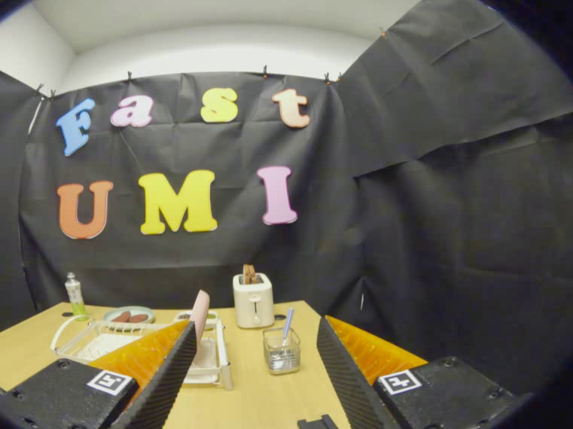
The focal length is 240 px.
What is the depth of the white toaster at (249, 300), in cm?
76.4
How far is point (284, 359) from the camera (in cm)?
45.0
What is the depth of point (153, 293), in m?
1.009
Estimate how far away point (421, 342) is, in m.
0.677
